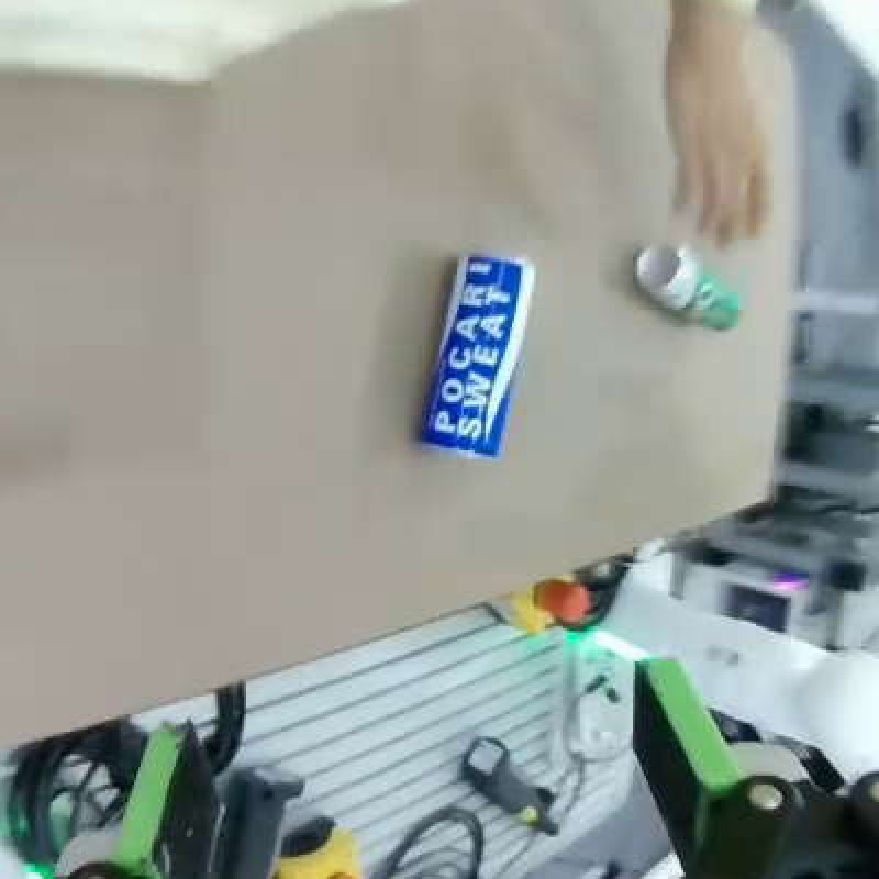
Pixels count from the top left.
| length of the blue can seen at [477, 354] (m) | 0.130 |
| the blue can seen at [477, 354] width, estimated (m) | 0.050 |
